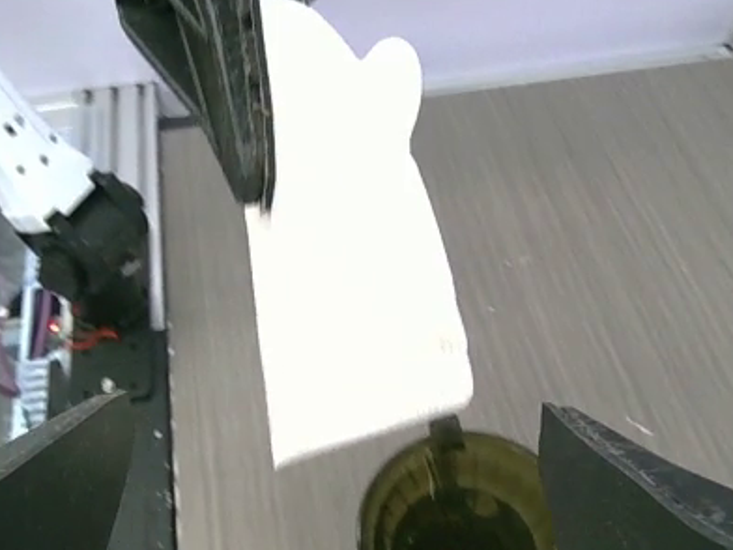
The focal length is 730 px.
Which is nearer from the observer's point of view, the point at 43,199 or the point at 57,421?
the point at 57,421

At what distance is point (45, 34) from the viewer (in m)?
0.771

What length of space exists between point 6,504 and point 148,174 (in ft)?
2.270

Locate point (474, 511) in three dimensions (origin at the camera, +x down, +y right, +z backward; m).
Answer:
(0.125, 0.057, -0.380)

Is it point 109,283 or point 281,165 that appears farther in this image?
point 109,283

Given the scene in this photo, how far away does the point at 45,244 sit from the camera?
1.743ft

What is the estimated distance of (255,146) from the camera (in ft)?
0.546

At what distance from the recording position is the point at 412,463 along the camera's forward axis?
0.359 m

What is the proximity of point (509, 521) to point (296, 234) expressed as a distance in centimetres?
25.7

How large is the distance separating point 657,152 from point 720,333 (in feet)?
0.725

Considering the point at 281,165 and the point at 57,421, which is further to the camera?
the point at 281,165

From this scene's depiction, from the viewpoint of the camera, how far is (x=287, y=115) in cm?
16.6

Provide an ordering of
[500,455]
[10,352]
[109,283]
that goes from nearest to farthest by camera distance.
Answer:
1. [500,455]
2. [109,283]
3. [10,352]

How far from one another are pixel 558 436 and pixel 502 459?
23.3cm

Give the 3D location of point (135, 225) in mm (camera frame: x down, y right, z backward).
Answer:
(-38, -180, -568)

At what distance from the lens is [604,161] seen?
0.759 metres

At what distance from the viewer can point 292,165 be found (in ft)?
0.548

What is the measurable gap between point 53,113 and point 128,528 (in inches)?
19.41

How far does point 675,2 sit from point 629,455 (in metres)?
0.906

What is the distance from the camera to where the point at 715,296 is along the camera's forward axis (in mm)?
657

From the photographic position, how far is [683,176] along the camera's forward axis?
29.41 inches

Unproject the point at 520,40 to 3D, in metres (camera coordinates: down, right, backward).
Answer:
(-0.275, 0.181, -0.889)

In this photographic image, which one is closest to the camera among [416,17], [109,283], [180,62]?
[180,62]
